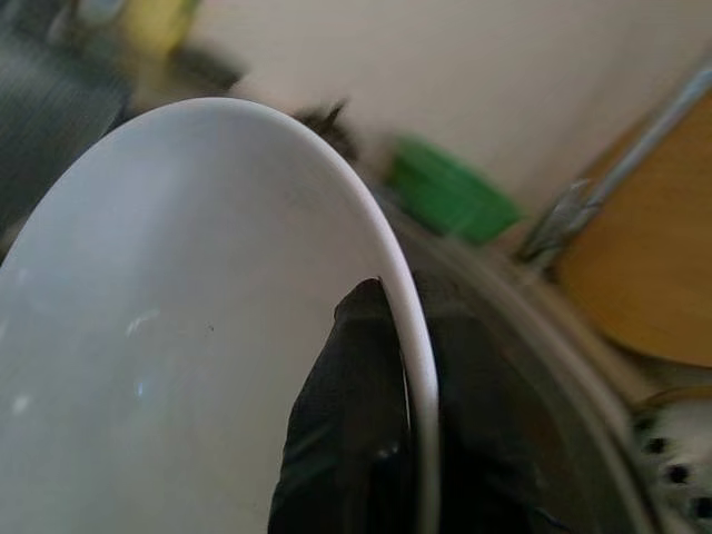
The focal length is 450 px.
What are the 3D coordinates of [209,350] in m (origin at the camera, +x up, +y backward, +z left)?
(-0.027, -0.134, 0.043)

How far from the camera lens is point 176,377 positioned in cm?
13.5

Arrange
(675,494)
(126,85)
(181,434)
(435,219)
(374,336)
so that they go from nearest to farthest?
(374,336) → (181,434) → (675,494) → (126,85) → (435,219)

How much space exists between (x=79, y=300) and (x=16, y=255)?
0.067 feet

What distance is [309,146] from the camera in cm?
8.4

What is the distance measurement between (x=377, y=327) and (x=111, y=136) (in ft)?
0.33

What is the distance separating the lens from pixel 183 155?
120 millimetres

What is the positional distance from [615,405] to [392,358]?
0.30m

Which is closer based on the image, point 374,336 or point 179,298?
point 374,336

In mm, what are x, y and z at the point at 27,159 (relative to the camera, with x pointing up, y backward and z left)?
(56, -251, 183)

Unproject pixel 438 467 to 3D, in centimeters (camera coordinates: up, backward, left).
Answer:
(-2.8, -6.1, -1.1)

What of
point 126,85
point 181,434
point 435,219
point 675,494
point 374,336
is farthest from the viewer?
point 435,219

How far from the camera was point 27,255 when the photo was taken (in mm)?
129

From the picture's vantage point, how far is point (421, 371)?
0.205 ft

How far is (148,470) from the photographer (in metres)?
0.13

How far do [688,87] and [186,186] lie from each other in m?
0.44

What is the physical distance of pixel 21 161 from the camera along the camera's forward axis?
24.7 centimetres

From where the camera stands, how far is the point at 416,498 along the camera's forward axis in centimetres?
6.1

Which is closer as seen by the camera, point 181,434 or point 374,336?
point 374,336

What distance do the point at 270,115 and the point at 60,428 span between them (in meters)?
0.11

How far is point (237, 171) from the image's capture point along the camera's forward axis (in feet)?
0.38

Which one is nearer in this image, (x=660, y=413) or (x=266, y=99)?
(x=660, y=413)

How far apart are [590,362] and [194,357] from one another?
0.31 meters
